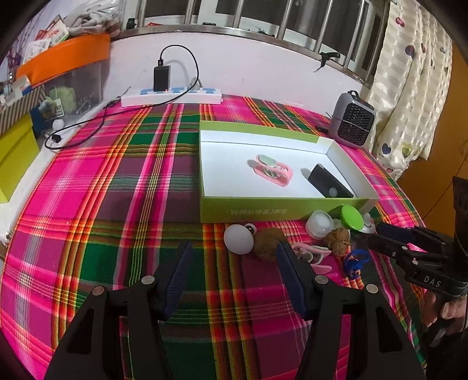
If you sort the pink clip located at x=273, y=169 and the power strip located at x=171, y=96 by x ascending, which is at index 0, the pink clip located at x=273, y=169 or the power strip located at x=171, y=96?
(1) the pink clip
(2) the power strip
(2)
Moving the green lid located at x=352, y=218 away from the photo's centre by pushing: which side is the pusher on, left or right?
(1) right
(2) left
(2)
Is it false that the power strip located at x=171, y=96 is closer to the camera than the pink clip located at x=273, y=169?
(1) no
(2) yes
(2)
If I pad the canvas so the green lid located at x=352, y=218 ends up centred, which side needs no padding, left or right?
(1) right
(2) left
(2)
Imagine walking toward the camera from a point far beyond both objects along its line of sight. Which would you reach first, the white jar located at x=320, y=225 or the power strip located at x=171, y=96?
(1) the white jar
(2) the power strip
(2)
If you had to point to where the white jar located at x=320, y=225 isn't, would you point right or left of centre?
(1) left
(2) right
(1)
